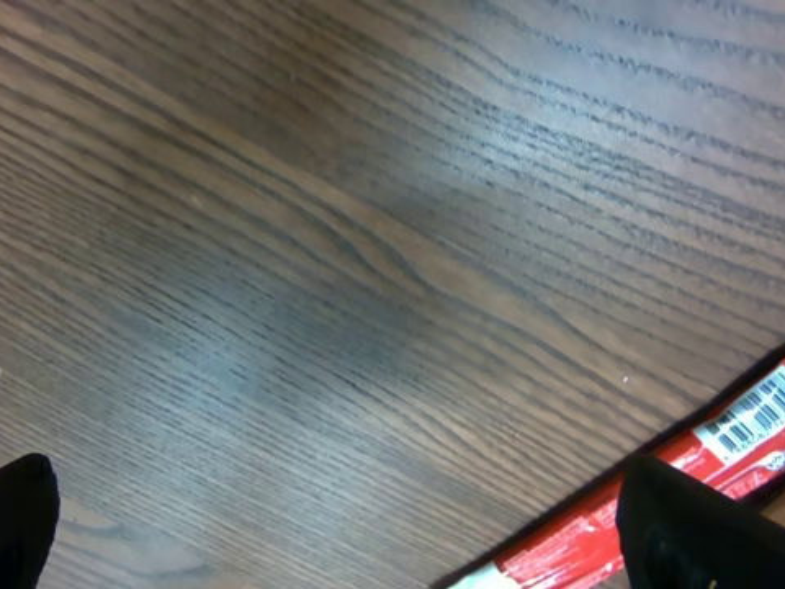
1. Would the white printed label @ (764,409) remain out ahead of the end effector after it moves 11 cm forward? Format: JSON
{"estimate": false}
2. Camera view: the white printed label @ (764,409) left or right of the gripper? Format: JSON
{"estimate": "right"}
